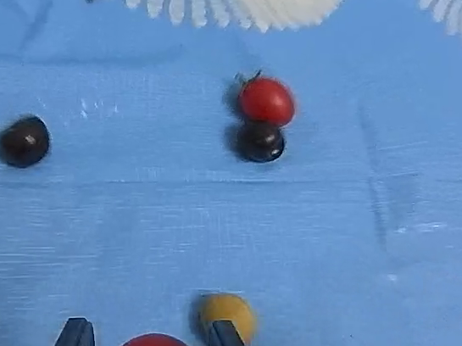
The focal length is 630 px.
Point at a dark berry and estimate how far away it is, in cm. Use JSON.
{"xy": [22, 145], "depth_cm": 31.6}
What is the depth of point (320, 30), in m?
0.44
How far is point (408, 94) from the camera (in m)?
0.43
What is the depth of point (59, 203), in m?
0.32
